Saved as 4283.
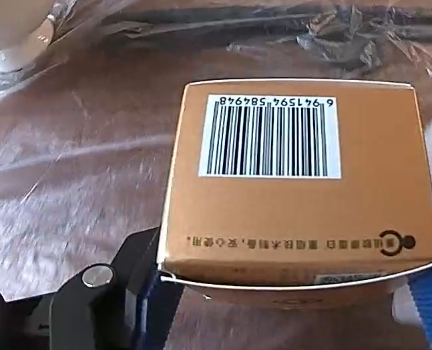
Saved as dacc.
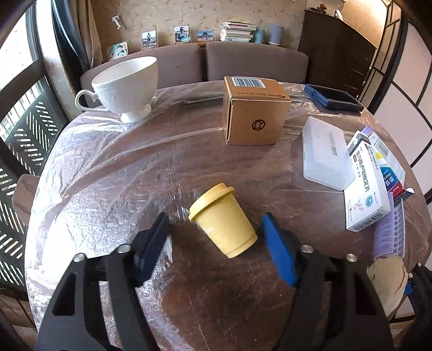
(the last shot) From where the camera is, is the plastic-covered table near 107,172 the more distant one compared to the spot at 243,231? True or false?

True.

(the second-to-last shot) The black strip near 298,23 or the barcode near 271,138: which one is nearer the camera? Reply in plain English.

The barcode is the nearer one.

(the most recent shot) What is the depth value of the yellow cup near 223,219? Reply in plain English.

0.095m, roughly.

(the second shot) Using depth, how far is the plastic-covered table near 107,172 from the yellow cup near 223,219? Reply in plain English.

They're about 0.126m apart.

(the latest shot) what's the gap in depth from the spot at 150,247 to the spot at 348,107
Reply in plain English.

Depth difference is 0.155m.

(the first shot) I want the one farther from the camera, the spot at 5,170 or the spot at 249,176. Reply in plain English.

My answer is the spot at 5,170.

